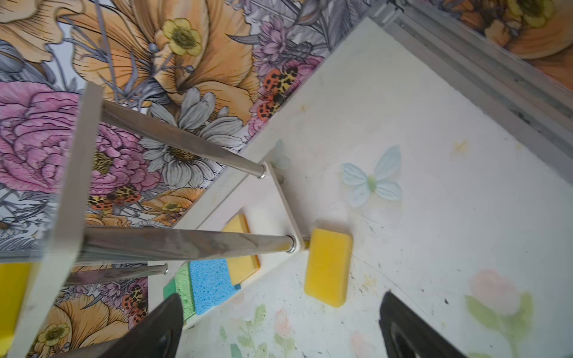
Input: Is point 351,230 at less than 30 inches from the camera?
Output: yes
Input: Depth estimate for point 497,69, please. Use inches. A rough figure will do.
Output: 12 inches
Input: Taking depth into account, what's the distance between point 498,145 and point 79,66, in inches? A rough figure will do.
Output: 26 inches
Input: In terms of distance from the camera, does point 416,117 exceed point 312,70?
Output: no
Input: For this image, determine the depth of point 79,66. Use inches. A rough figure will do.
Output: 14 inches
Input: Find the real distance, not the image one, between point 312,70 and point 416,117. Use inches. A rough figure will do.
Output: 11 inches
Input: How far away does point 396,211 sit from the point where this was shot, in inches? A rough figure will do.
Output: 12 inches
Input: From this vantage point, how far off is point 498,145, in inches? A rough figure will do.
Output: 10 inches
